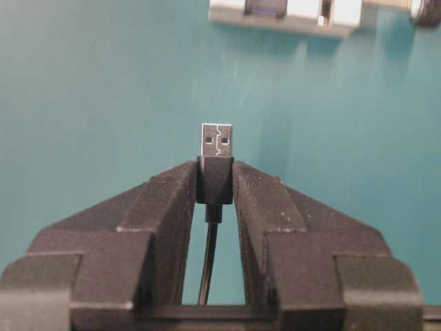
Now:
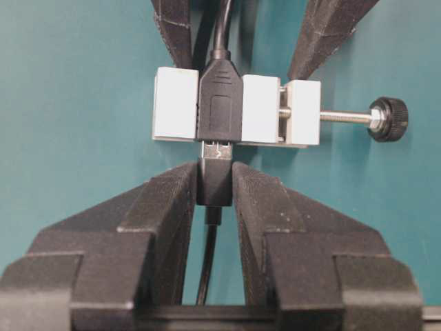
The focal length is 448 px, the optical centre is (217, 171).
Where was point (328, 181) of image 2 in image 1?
[369, 73]
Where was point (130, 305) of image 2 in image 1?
on the gripper
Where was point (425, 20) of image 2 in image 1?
out of view
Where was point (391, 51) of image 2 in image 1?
out of view
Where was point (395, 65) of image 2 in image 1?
out of view
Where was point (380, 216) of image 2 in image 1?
[419, 109]
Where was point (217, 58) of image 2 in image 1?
out of view
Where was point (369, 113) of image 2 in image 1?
out of view
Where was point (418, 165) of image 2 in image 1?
out of view
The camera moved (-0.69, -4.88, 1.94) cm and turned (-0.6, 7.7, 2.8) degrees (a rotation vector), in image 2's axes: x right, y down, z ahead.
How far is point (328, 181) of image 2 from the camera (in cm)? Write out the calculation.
Same point in image 1: (369, 73)
Lens distortion: small
Without the rotation = (369, 73) rotated by (0.6, -7.7, -2.8) degrees = (300, 66)
Parallax in y = 66 − 181 = -115 px
Pixels from centre = 66 − 171 = -105 px
Depth = (focal length × move down − pixels from centre × move ahead) ÷ parallax = (448 × (-4.88) − (-105) × 1.94) ÷ (-115) = (-2186.24 − (-203.7)) ÷ (-115) = -1982.54 ÷ (-115) = 17.2 cm
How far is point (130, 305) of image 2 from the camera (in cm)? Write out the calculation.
Same point in image 1: it moves with the camera, so can't triangulate
Depth ≈ 6.5 cm
